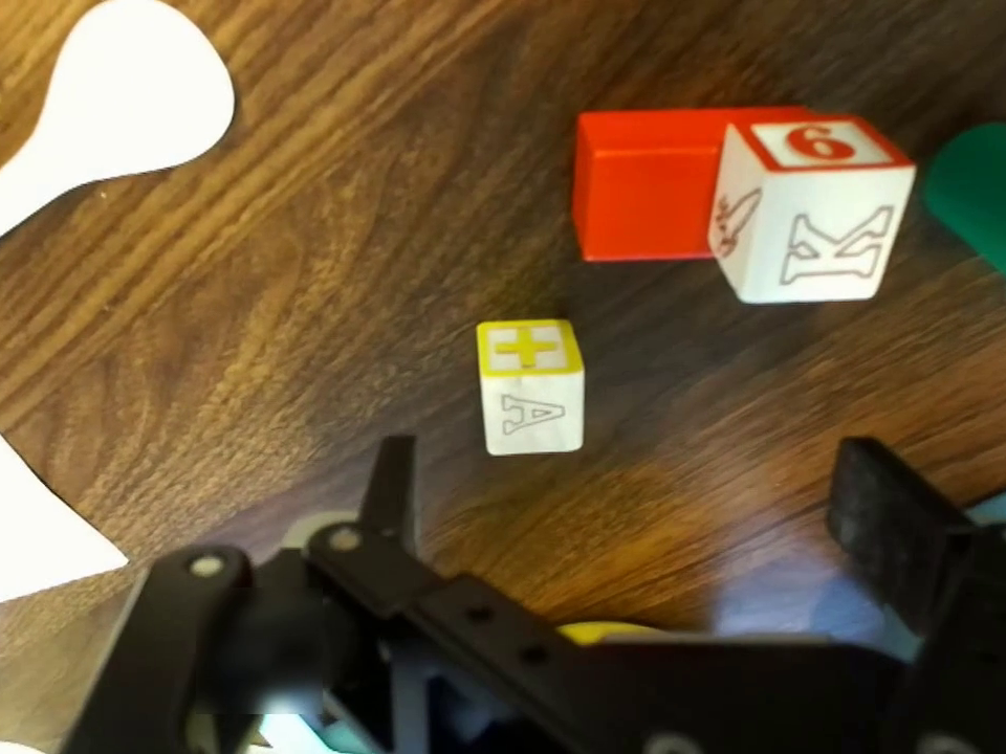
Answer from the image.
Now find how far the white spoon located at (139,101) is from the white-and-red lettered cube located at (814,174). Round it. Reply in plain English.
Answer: About 16 cm, straight-line.
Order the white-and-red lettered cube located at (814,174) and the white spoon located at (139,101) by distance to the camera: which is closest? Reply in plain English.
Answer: The white-and-red lettered cube, I think.
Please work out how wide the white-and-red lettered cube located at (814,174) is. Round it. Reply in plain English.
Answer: 4 cm or so.
